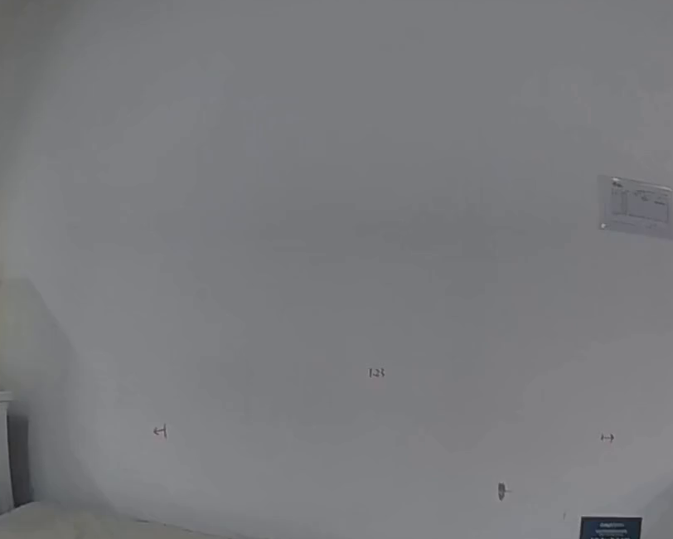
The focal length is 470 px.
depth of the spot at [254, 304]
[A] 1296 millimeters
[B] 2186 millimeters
A
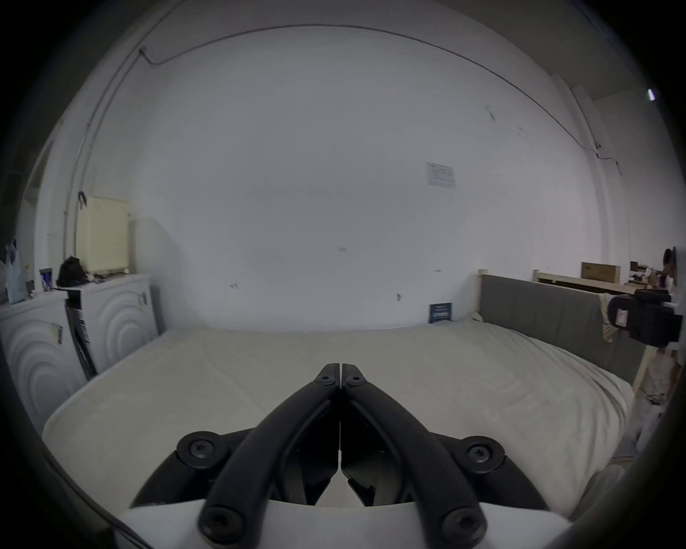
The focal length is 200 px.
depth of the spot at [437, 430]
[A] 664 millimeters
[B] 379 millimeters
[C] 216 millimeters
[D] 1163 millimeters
B
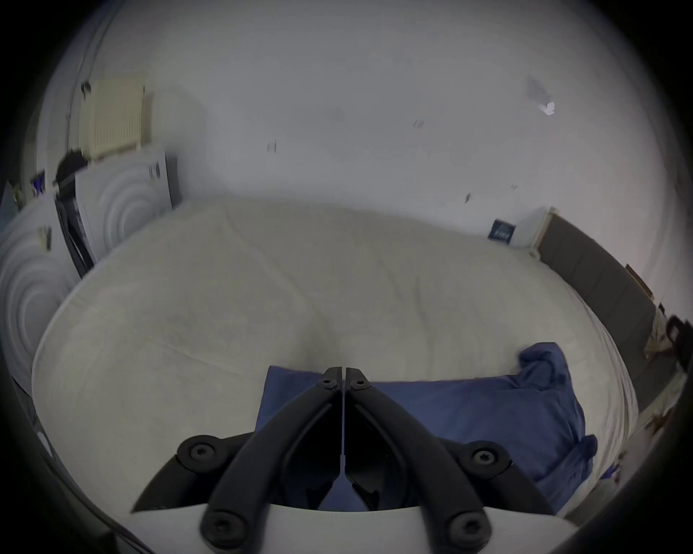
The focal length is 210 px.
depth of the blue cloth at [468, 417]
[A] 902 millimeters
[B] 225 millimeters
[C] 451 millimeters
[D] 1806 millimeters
B
